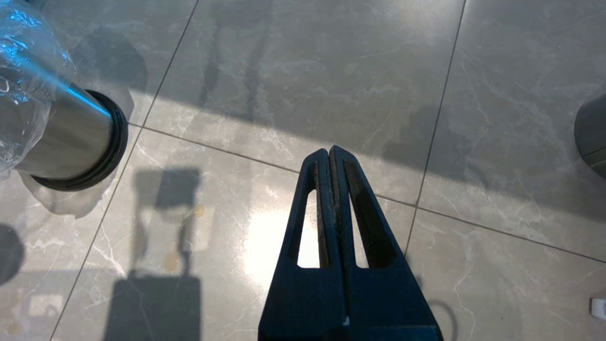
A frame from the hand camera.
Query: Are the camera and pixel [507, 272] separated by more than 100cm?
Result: no
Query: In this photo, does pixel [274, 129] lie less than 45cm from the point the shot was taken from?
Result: no
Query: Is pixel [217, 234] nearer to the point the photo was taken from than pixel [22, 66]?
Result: no
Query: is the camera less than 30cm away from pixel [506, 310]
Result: no
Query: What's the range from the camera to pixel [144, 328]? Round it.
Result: 60cm
